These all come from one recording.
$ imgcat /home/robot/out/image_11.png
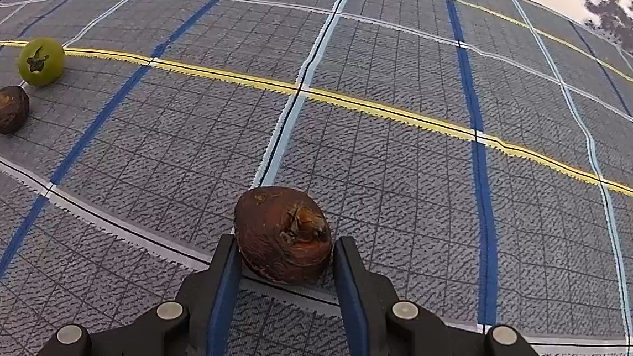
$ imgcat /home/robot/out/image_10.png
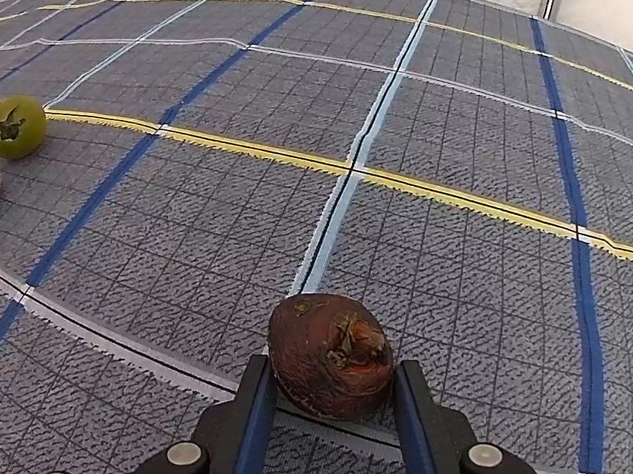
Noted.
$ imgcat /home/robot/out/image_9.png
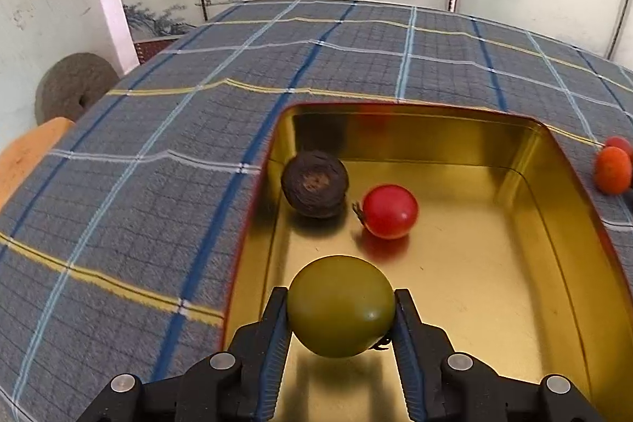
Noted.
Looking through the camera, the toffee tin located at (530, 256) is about eighteen centimetres away.
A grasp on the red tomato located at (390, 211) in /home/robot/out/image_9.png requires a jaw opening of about three centimetres.
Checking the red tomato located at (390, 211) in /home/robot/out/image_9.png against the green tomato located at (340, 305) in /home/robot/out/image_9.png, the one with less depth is the green tomato.
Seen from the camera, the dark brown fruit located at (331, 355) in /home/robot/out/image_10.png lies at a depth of eleven centimetres.
